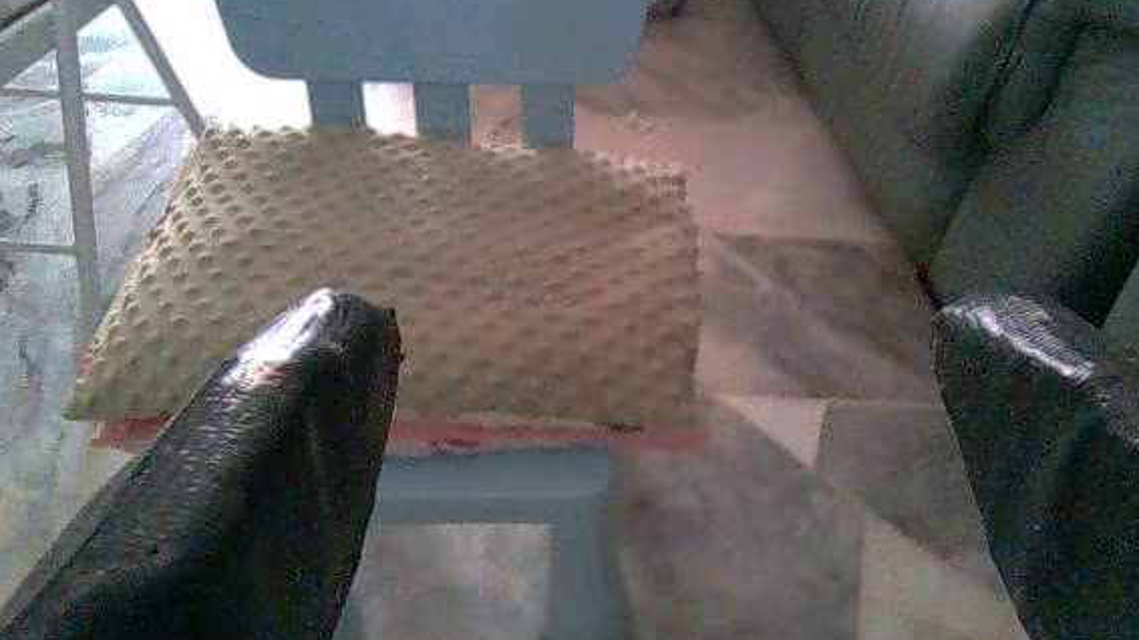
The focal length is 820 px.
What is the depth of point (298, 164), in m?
0.65
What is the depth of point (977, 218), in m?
0.98
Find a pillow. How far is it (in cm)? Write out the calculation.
Pixel: (407, 268)
Opposite edges: (127, 274), (696, 280)
Size in pixels = sqrt((696 - 127)**2 + (280 - 274)**2) = 569 px
Real size ~ 41.7 cm
Distance = focal length * real size / size in pixels = 820 * 41.7 / 569 = 60.1 cm
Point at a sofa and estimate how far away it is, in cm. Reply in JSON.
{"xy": [1009, 97], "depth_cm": 87.9}
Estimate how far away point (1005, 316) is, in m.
0.09
